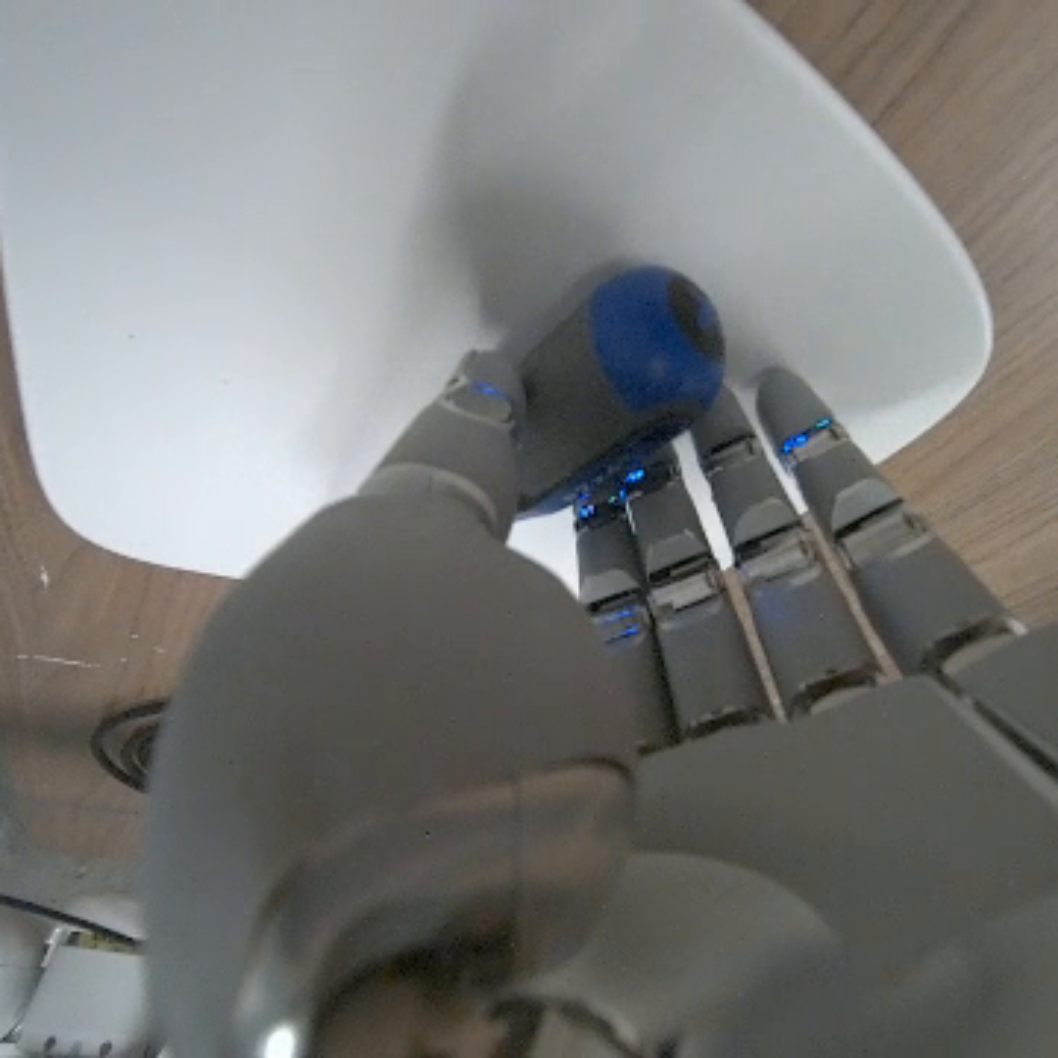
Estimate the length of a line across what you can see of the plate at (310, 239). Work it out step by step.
Physical size: about 23.5 cm
Edge pixels: (4, 289), (983, 289)
Apparent size = 983 - 4 = 979 px
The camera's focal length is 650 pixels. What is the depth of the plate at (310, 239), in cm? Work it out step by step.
Distance from the camera = focal length * physical size / apparent size = 650 * 23.5 / 979 = 15.6 cm
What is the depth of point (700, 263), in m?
0.152
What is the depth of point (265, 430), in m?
0.188
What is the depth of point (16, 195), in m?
0.135
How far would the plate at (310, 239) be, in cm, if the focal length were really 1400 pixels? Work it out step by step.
Distance from the camera = focal length * physical size / apparent size = 1400 * 23.5 / 979 = 33.6 cm
